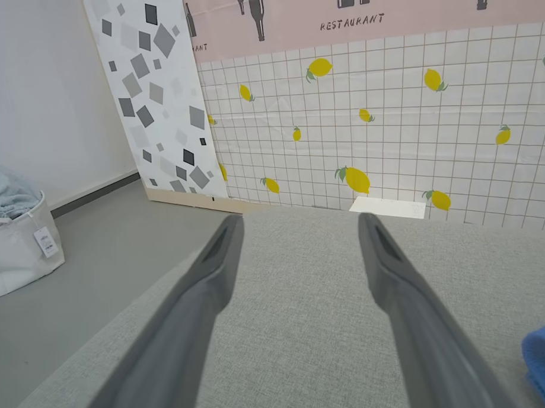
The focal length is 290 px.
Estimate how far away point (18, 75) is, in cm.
131.0
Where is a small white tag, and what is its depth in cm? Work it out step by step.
Location: (43, 237)
Edges: (39, 229), (53, 254)
Size in the image = √((53 − 39)² + (254 − 229)²) = 29 px
Actual size ≈ 10.6 cm
Distance from the camera = focal length × actual size / size in the image = 290 × 10.6 / 29 = 106.0 cm
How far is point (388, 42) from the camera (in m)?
0.759
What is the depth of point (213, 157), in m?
1.223
